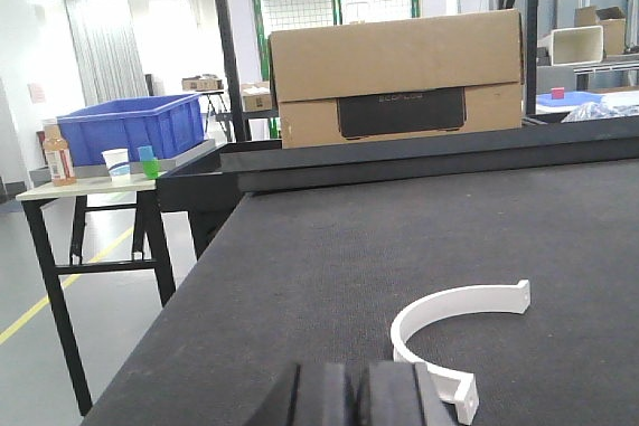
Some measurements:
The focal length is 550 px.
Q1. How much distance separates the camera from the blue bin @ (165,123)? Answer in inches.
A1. 65.1

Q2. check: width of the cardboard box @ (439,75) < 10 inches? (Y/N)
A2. Y

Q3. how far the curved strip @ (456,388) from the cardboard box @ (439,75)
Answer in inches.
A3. 30.7

